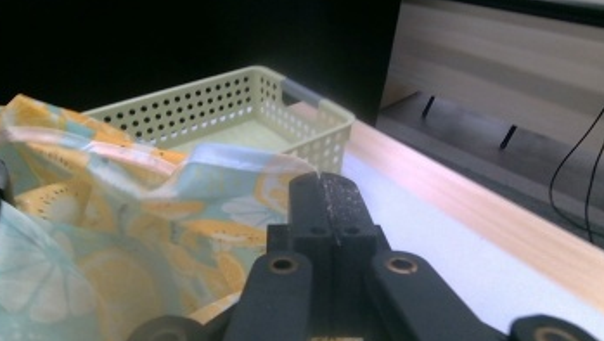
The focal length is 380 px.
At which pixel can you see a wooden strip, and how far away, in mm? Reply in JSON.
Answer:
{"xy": [471, 208], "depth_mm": 438}

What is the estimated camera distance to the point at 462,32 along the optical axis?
1.401m

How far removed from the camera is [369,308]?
0.075m

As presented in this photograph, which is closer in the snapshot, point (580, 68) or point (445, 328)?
point (445, 328)

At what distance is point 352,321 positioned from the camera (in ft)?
0.262

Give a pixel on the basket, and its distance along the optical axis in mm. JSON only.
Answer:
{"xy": [265, 104], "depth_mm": 542}

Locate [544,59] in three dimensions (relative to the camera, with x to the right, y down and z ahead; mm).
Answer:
(769, -352, 1235)

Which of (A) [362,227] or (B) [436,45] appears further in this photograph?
(B) [436,45]

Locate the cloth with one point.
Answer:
[135, 260]

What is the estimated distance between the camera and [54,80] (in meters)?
0.693

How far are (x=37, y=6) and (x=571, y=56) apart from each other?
54.29 inches

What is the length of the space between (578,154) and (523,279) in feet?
5.113

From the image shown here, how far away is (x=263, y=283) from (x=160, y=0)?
2.788 ft

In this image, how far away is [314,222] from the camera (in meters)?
0.085

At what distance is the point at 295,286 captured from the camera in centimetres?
6.4

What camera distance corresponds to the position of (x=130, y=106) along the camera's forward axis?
0.444m

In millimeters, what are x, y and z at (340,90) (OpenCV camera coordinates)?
(128, -272, 1304)

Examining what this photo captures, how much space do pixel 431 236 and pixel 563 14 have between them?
0.762 m

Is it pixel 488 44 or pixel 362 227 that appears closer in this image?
pixel 362 227

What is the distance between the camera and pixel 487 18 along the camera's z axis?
1318 millimetres
